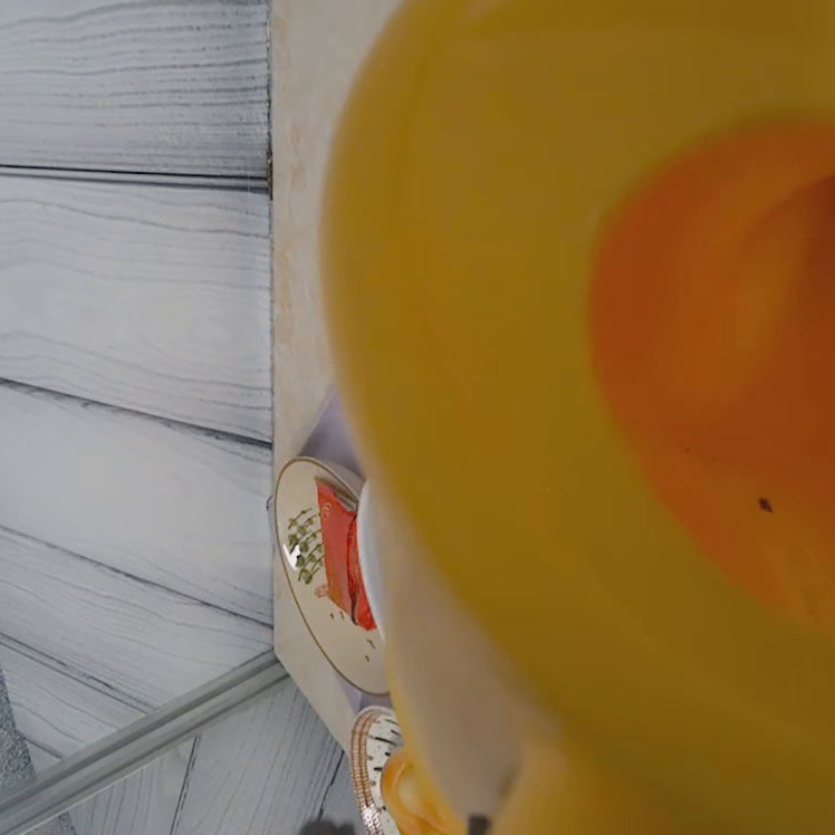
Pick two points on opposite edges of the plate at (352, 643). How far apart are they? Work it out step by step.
True size ≈ 17.1 cm
Opposite edges: (304, 458), (345, 679)
Apparent size = √((345 - 304)² + (679 - 458)²) = 225 px
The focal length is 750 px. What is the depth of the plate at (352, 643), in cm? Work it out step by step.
Distance from the camera = focal length · true size / apparent size = 750 · 17.1 / 225 = 57.0 cm
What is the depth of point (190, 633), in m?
0.759
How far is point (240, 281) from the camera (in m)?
0.596
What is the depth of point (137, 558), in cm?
68.0
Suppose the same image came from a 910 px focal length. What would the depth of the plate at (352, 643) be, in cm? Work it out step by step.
Distance from the camera = focal length · true size / apparent size = 910 · 17.1 / 225 = 69.2 cm
